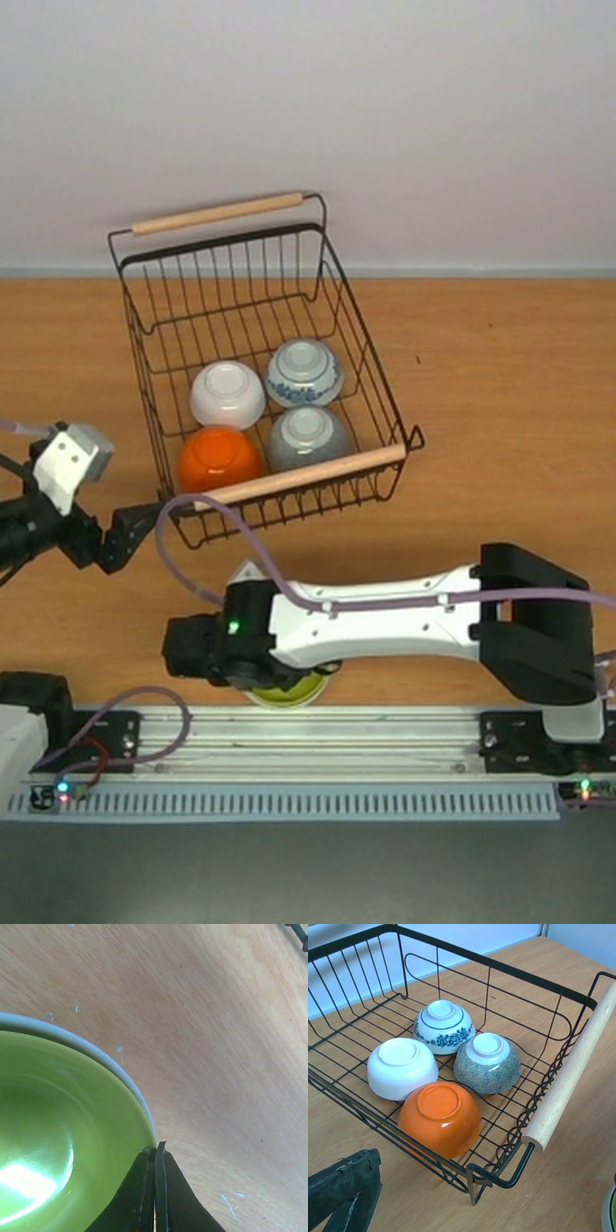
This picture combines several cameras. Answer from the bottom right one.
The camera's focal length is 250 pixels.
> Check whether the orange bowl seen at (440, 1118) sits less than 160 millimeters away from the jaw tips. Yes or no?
no
